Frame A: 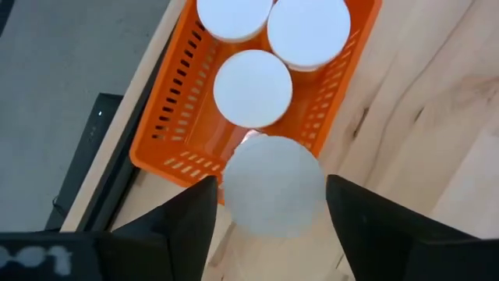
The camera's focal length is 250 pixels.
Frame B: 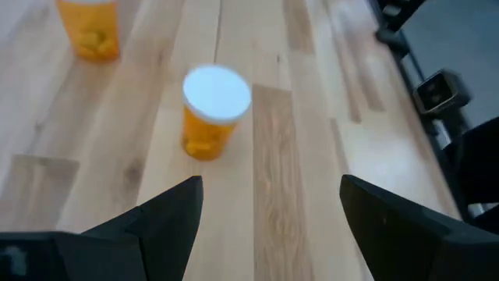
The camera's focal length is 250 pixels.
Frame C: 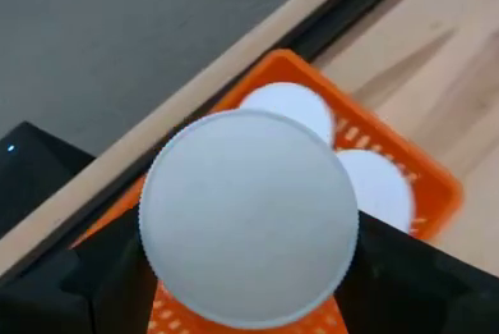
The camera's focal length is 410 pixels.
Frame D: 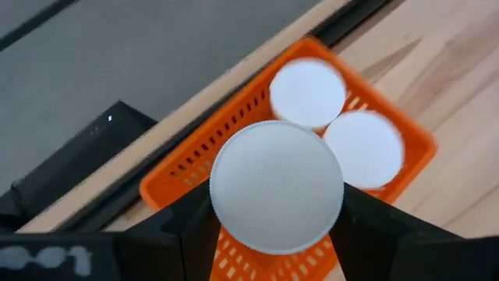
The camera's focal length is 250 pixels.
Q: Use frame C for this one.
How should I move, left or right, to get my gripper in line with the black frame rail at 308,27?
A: right
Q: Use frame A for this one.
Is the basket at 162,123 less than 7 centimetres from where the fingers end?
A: Nope
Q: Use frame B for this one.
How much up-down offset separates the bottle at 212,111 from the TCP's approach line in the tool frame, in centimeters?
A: up 2.0
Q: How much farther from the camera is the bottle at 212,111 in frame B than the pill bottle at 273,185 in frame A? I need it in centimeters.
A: 5.8
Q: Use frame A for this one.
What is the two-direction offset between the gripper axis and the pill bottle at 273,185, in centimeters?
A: left 0.2 / up 0.6
